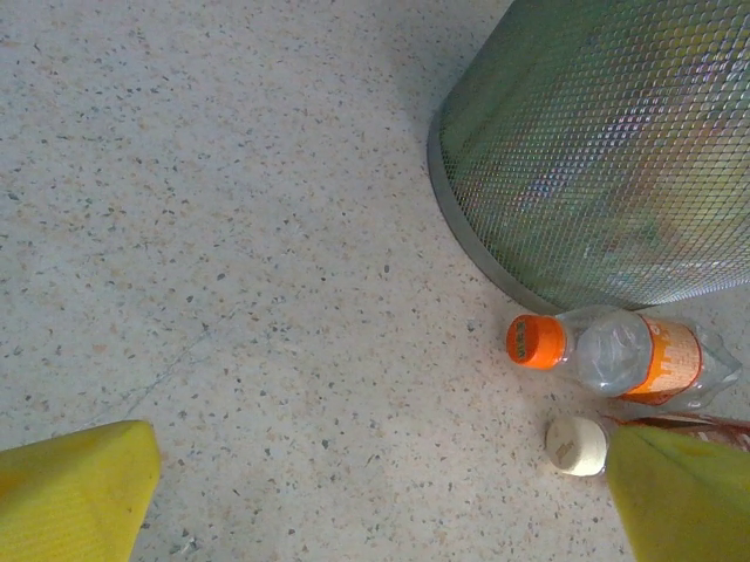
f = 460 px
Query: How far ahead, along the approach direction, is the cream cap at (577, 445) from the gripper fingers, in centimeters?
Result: Still 11.8 cm.
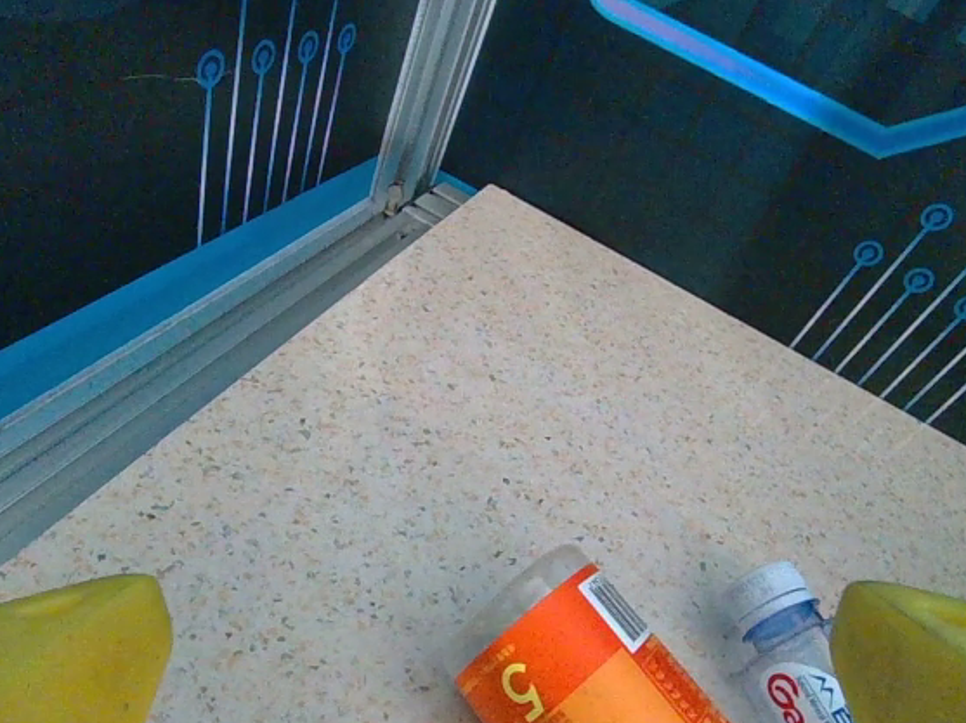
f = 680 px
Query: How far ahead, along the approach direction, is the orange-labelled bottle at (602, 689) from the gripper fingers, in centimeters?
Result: Still 5.4 cm.
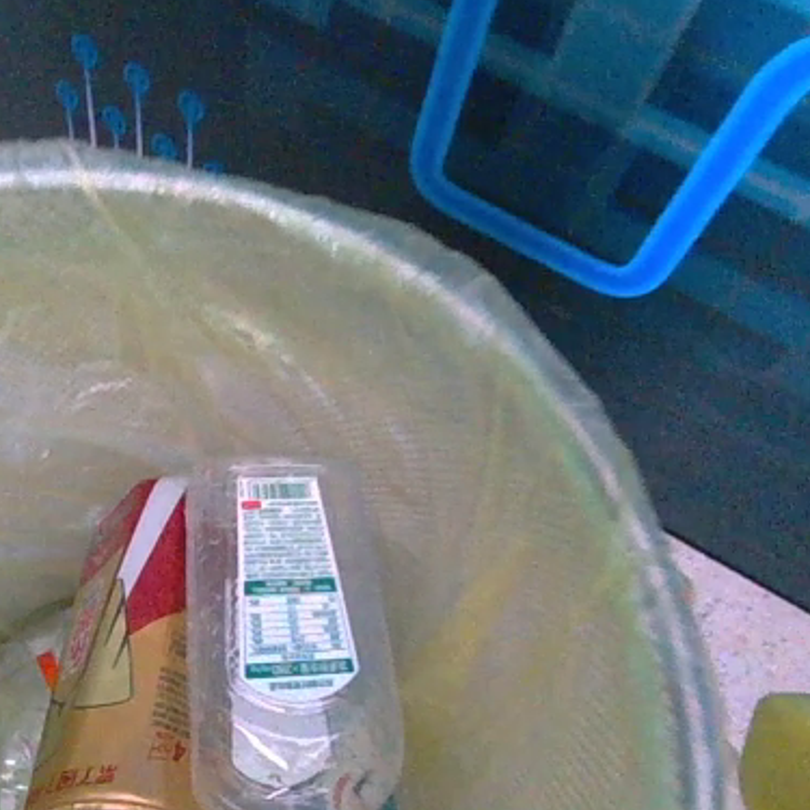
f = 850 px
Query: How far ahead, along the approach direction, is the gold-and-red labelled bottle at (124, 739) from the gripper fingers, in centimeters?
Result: Still 11.4 cm.
